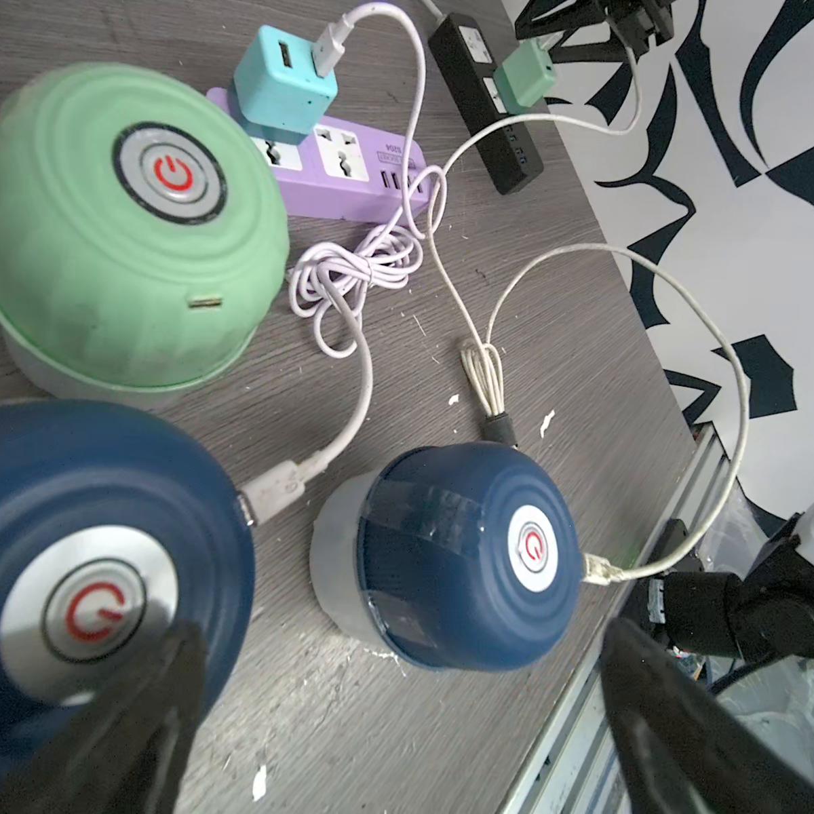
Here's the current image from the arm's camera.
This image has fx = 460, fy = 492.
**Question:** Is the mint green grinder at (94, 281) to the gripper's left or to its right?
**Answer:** left

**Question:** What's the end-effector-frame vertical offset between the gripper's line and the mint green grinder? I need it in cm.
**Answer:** 6.0 up

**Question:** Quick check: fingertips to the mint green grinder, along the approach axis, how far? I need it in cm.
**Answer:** 5.0

